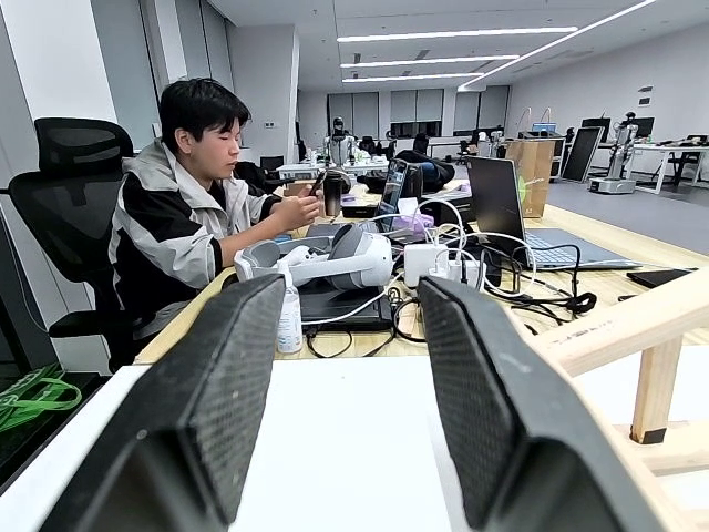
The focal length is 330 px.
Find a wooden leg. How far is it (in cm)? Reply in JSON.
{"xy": [658, 366], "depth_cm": 27.5}
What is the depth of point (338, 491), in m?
0.292
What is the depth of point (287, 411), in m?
0.378
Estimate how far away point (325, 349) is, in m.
0.505
